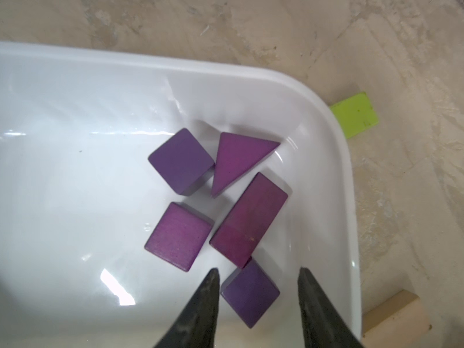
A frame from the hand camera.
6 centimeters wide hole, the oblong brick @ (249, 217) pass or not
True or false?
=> true
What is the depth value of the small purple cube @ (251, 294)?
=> I'd estimate 13.4 centimeters.
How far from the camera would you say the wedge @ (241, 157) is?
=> 13.2 centimeters, roughly.
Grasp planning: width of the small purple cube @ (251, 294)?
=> Best guess: 3.1 centimeters.
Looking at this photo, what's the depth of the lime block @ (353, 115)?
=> 16.9 centimeters from the camera.
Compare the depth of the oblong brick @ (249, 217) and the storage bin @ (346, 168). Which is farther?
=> The oblong brick is farther.
